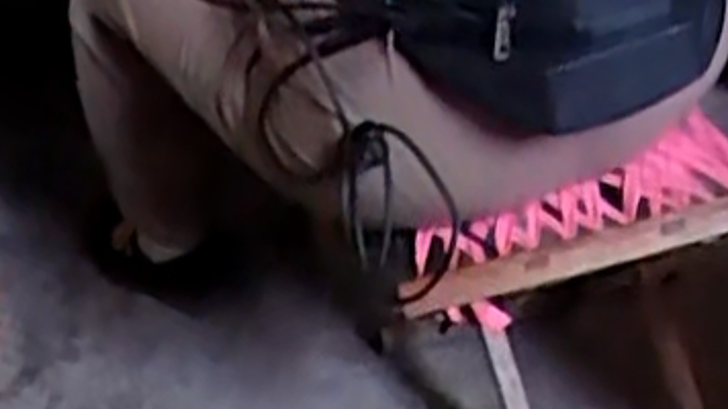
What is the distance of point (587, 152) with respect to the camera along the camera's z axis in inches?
41.79

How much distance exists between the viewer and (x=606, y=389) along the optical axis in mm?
1286

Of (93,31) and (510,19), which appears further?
(93,31)

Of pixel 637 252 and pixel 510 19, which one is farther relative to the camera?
pixel 637 252

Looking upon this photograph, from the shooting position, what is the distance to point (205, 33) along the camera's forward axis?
1072mm

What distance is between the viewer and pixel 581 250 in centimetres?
102.5

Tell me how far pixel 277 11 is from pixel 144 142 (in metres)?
0.379

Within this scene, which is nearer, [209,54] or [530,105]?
[530,105]

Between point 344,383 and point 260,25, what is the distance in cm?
48.9

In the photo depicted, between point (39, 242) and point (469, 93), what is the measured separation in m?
0.750

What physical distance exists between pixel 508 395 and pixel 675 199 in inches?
9.69

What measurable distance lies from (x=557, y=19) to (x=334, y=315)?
58.9cm

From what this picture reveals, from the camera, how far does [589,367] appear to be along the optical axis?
1.302m

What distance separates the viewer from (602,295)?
136.6cm

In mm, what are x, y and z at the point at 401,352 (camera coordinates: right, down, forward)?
(39, 152, 1400)

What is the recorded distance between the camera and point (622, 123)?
103.7 cm

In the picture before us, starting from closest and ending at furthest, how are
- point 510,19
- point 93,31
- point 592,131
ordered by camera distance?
point 510,19 < point 592,131 < point 93,31

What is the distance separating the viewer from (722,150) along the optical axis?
112.6cm

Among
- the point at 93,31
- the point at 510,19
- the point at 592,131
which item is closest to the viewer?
the point at 510,19

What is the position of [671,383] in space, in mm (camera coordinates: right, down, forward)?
(289, 169, 1259)

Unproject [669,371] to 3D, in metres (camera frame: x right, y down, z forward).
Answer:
(0.289, 0.158, 1.265)

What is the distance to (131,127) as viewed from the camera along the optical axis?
4.337 ft

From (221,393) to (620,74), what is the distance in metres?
0.587
